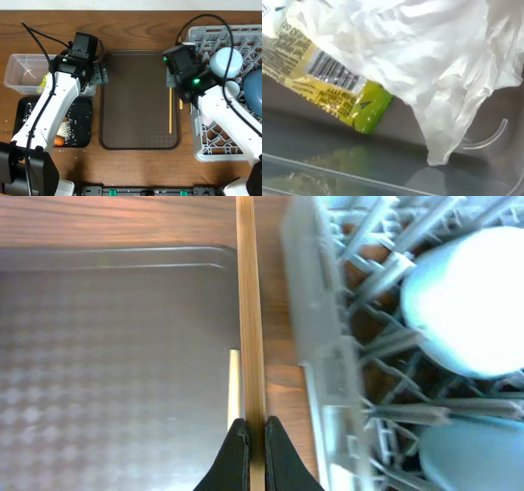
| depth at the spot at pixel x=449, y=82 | 21 cm |
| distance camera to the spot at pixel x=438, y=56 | 21 cm |
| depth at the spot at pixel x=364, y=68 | 22 cm |
